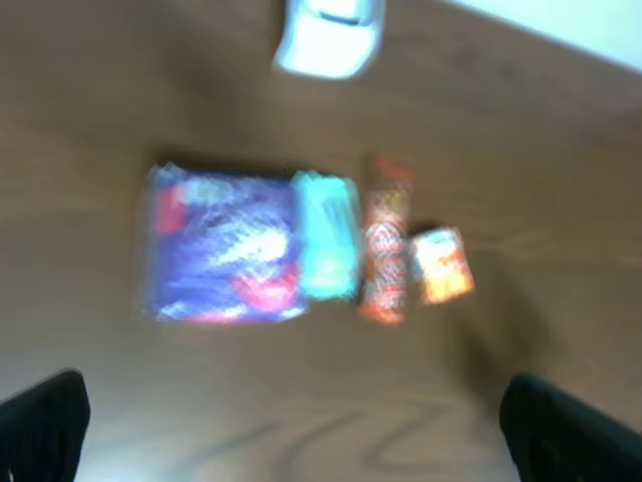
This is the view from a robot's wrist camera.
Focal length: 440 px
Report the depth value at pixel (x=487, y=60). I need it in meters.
0.629 m
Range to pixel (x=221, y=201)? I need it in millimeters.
357 mm
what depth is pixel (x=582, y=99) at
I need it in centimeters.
71.7 cm
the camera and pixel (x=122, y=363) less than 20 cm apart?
No
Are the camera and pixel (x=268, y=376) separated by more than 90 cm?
No
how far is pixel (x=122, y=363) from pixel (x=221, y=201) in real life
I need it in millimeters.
161 mm
